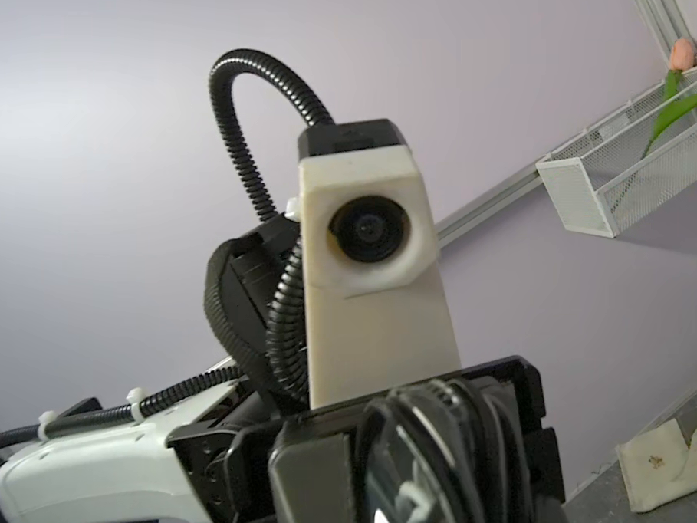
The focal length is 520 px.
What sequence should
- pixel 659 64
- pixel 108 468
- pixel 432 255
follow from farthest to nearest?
pixel 659 64 > pixel 108 468 > pixel 432 255

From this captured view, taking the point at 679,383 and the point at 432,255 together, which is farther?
the point at 679,383

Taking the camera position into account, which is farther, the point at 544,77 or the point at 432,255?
the point at 544,77

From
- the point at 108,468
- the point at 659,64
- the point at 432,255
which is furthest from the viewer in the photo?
the point at 659,64

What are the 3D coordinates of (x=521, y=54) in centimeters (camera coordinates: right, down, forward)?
(24.7, -27.8, 69.2)

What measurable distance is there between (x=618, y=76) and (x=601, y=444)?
0.513 meters

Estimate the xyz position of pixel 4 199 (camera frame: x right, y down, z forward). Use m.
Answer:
(-0.369, -0.068, 0.709)

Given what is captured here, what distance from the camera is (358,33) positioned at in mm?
696

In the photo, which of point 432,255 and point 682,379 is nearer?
point 432,255

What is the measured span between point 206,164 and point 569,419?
1.906 ft

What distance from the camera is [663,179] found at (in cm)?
55.9

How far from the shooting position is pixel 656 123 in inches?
24.91

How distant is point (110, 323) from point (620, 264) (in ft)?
2.212

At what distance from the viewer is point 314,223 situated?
0.377ft

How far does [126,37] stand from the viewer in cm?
70.0

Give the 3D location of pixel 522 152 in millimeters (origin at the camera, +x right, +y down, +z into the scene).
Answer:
(250, -146, 697)

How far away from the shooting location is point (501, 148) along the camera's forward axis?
0.697 metres

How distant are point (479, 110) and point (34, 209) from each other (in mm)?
545

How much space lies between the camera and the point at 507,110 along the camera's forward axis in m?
0.695

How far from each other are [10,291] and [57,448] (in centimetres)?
43.4

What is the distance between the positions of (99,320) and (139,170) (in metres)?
0.172

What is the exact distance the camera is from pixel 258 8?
697 mm

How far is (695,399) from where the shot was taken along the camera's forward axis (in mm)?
636
